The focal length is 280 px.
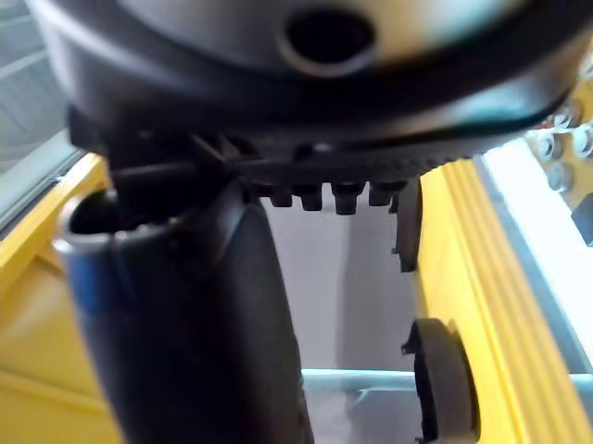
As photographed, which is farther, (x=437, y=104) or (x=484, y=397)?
(x=484, y=397)

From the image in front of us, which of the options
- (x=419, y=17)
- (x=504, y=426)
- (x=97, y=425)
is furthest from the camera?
(x=97, y=425)

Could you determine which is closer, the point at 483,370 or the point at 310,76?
the point at 310,76

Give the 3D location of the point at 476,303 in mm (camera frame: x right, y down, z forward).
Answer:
(53, 24, 85)

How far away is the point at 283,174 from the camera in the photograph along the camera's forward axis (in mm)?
70

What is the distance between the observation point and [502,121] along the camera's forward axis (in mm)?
57

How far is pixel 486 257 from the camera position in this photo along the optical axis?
8.9cm

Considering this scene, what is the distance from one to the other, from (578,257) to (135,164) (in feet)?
0.832

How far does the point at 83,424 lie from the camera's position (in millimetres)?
118

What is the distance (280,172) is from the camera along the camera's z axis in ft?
0.225

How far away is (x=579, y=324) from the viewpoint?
0.176 m

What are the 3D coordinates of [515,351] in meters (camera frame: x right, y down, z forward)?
(0.057, 0.033, 0.074)

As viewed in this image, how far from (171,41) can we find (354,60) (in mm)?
35

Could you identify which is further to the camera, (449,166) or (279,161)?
(449,166)

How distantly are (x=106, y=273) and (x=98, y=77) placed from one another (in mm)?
35

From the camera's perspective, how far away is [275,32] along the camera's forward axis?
0.166 feet

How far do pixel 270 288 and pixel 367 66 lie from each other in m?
0.052

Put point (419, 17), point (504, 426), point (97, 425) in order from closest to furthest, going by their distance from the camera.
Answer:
point (419, 17)
point (504, 426)
point (97, 425)

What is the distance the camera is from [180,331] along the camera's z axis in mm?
48

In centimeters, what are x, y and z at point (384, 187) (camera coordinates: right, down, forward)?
(3.2, -1.5, 10.8)

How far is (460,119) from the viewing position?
5.5 cm

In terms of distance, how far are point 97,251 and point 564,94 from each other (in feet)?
0.316
